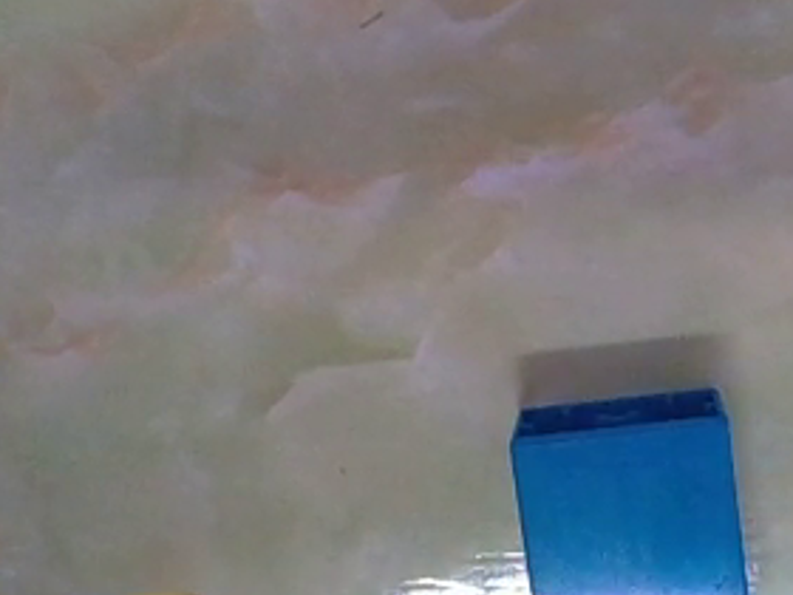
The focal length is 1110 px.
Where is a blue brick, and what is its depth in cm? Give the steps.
Position in the image: (632, 531)
Edge pixels: (524, 552), (744, 528)
Size in pixels = √((744 - 524)² + (552 - 528)²) = 221 px
True size ≈ 3.2 cm
Depth = focal length × true size / size in pixels = 1110 × 3.2 / 221 = 16.1 cm
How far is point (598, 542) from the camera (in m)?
0.16
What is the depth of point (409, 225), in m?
0.17
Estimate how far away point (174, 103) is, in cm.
17.4
